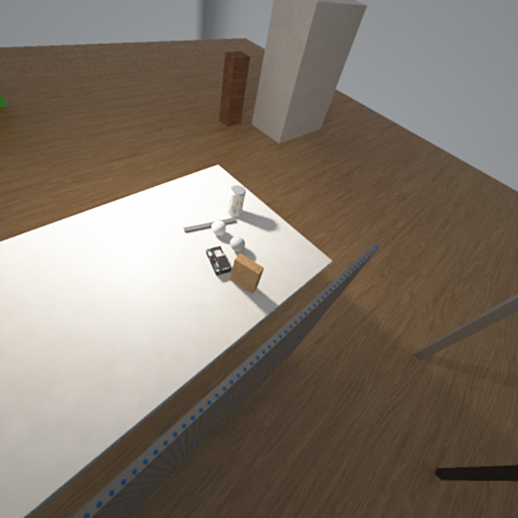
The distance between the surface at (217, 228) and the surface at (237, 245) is 10.5 cm.
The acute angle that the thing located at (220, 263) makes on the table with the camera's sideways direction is 64°.
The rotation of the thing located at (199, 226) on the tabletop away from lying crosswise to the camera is 26°.
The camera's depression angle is 50°.
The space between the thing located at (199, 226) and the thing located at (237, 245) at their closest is 10.4 cm.
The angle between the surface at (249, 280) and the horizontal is 90°.
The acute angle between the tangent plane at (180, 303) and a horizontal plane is 0°.
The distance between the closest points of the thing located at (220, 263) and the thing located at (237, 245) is 3.6 cm.
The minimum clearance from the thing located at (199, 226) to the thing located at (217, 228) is 1.3 cm.
